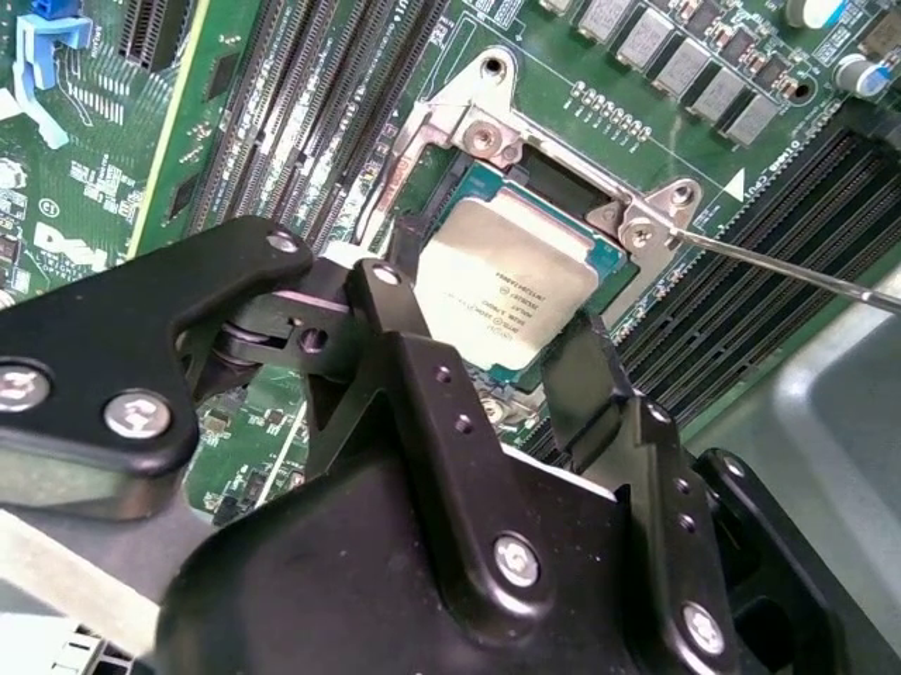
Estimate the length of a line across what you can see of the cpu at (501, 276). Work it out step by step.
Actual size ≈ 4.4 cm
Edges: (431, 235), (571, 317)
Size in the image = √((571 − 431)² + (317 − 235)²) = 162 px
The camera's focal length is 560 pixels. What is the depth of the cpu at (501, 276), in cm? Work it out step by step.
Depth = focal length × actual size / size in the image = 560 × 4.4 / 162 = 15.2 cm
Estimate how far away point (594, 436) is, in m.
0.121
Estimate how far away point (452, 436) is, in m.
0.076
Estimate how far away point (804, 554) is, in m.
0.099
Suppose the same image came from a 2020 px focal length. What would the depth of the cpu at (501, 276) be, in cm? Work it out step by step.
Depth = focal length × actual size / size in the image = 2020 × 4.4 / 162 = 54.9 cm
